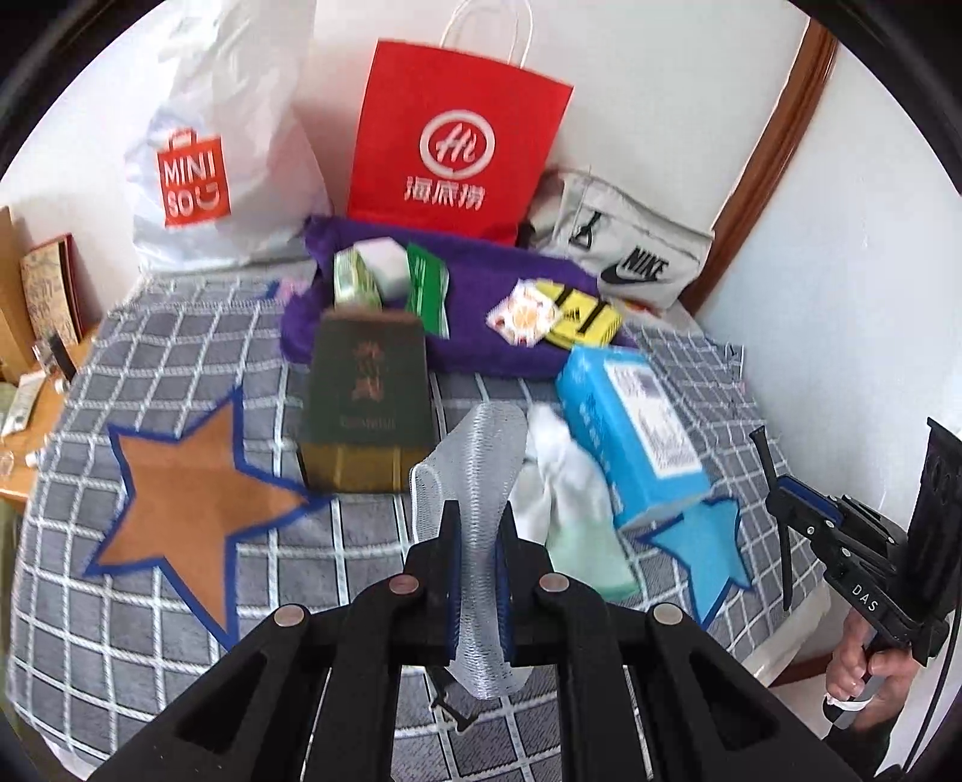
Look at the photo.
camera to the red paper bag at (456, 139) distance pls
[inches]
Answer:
12.9
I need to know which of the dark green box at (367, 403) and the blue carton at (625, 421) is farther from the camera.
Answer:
blue carton
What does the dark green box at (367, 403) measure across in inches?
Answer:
3.1
